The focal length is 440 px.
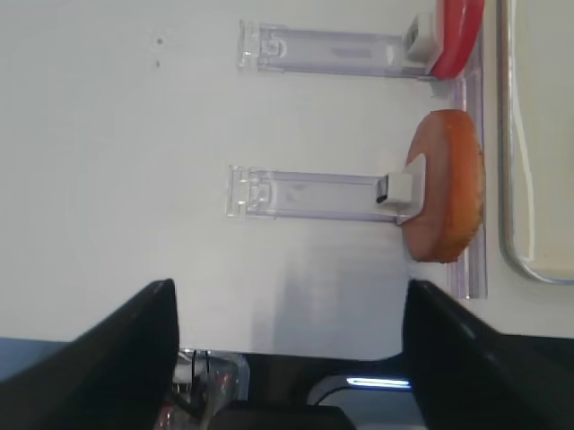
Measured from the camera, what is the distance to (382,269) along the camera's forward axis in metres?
0.317

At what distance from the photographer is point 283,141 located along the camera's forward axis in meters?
0.333

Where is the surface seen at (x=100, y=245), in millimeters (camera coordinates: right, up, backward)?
(-134, -37, -317)

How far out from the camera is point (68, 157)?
32.8cm

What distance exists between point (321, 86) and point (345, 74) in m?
0.021

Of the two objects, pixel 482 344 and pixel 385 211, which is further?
pixel 385 211

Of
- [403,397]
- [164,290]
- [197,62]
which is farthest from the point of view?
[197,62]

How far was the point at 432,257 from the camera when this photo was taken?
0.842ft

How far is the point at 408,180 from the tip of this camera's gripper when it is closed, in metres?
0.183

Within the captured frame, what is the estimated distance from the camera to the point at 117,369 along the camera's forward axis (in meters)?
0.083

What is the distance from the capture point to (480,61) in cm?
34.6

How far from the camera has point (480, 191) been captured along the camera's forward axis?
0.748ft

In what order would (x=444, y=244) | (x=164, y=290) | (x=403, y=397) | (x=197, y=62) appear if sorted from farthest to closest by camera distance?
(x=197, y=62) > (x=403, y=397) > (x=444, y=244) > (x=164, y=290)

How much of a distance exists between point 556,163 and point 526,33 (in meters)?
0.106

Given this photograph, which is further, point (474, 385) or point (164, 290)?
point (164, 290)

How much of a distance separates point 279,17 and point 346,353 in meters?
0.259

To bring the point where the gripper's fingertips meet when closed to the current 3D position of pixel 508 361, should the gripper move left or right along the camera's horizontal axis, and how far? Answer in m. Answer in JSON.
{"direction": "right", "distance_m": 0.037}

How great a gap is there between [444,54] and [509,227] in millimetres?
133

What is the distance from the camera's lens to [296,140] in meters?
0.333

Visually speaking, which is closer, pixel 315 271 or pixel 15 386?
pixel 15 386

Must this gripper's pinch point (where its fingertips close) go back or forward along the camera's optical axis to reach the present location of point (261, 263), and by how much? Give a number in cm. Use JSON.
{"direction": "forward", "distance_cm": 19.5}

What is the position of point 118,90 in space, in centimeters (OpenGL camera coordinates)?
(-12.9, 8.0, -33.8)

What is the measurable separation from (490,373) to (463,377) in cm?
1.2

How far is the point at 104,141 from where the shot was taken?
331mm

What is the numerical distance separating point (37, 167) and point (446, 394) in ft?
1.067

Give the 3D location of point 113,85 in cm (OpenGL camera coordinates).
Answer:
(-13.4, 8.4, -33.8)

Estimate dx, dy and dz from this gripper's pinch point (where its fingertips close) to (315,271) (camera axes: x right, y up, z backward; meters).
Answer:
(0.019, -0.027, -0.195)
